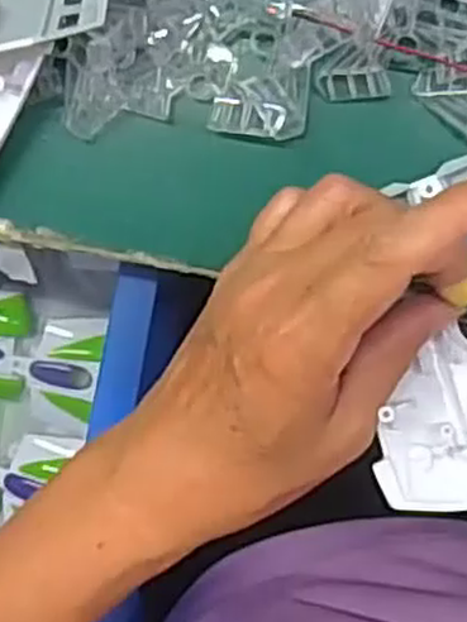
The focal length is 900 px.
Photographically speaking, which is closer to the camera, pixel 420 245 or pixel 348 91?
pixel 420 245

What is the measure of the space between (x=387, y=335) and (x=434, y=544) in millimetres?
181

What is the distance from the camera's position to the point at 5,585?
30.6 cm

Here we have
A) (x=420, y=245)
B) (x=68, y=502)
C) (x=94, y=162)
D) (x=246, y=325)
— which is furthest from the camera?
(x=94, y=162)

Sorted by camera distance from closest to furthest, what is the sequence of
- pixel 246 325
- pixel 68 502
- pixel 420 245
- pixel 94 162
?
1. pixel 420 245
2. pixel 246 325
3. pixel 68 502
4. pixel 94 162

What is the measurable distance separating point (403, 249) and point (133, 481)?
116 mm

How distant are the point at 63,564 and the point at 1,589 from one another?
0.023 m

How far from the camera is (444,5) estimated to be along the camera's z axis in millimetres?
303

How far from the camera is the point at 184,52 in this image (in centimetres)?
31.3

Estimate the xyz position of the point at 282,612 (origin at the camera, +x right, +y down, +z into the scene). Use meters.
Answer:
(0.022, 0.128, 0.407)

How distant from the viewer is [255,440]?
0.907 ft

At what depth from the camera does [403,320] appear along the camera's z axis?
30.0 cm

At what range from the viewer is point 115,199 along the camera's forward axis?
0.350 metres

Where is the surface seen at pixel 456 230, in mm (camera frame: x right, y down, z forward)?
(62, -22, 245)

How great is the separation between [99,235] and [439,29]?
0.152m

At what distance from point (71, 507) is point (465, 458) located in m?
0.134

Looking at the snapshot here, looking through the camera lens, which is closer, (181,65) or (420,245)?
(420,245)

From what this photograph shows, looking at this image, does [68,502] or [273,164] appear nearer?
[68,502]

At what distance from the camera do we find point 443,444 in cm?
32.0

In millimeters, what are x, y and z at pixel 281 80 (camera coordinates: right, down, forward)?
(17, -83, 316)

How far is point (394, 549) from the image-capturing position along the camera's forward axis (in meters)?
0.447

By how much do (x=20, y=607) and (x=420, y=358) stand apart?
0.154 metres

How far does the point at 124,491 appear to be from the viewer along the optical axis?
297mm
